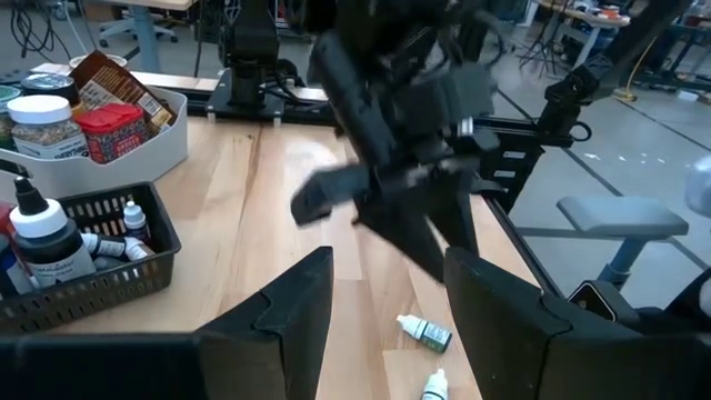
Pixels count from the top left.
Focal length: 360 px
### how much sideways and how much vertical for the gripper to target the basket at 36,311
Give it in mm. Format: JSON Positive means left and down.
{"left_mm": 242, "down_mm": 105}

